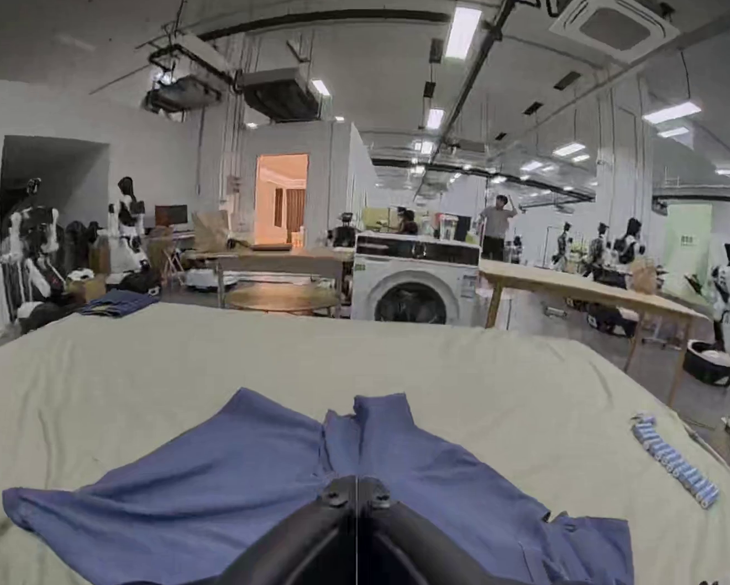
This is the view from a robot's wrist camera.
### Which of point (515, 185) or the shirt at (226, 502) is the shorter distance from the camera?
The shirt at (226, 502)

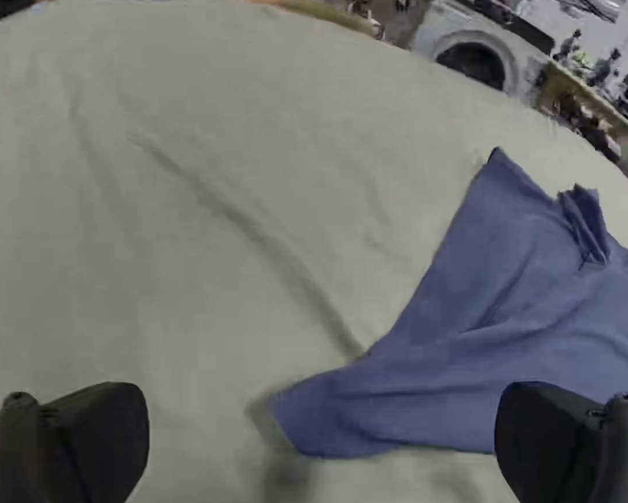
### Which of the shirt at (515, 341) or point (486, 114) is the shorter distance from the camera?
The shirt at (515, 341)

